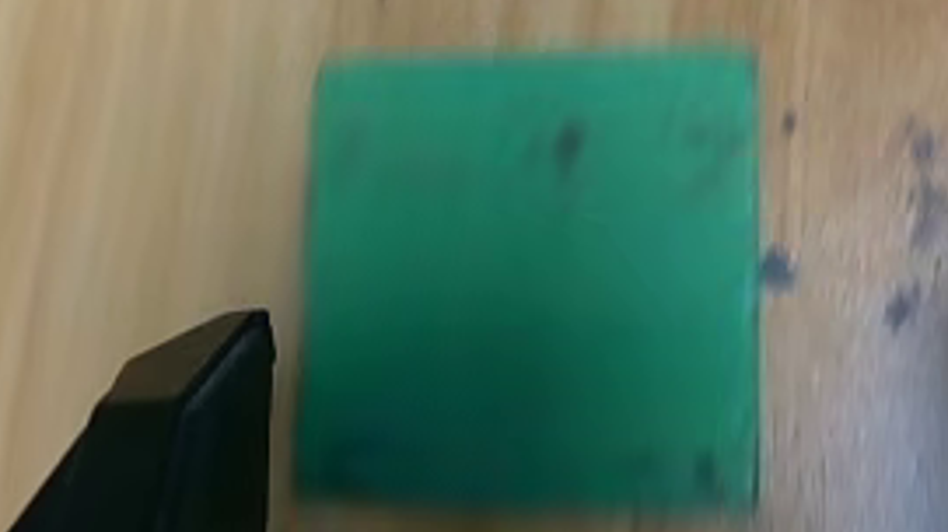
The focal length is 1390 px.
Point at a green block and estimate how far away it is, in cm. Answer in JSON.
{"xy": [529, 274], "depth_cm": 15.1}
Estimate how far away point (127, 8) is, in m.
0.17
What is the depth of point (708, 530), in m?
0.14
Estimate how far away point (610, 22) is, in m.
0.16
